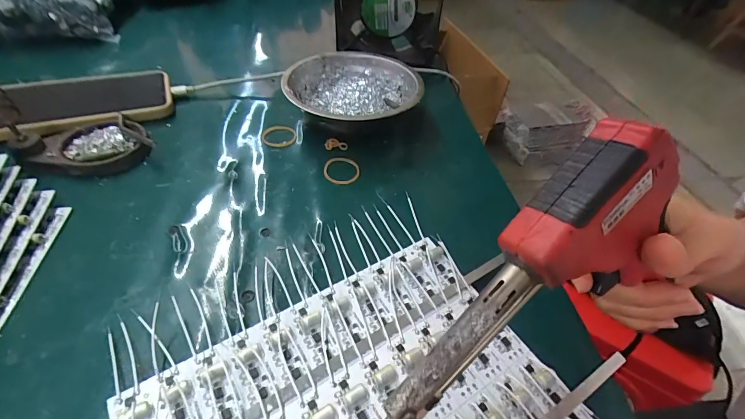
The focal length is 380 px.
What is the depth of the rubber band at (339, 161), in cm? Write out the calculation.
Edges: (323, 171), (360, 171)
Physical size: about 3.1 cm
Apparent size = 360 - 323 = 37 px
Depth = focal length * physical size / apparent size = 380 * 3.1 / 37 = 31.8 cm
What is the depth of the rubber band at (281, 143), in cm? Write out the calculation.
Edges: (261, 136), (297, 136)
Physical size: about 3.3 cm
Apparent size = 297 - 261 = 36 px
Depth = focal length * physical size / apparent size = 380 * 3.3 / 36 = 34.8 cm
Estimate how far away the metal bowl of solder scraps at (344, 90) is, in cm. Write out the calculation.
Edges: (280, 85), (424, 85)
Physical size: about 13.9 cm
Apparent size = 424 - 280 = 144 px
Depth = focal length * physical size / apparent size = 380 * 13.9 / 144 = 36.7 cm
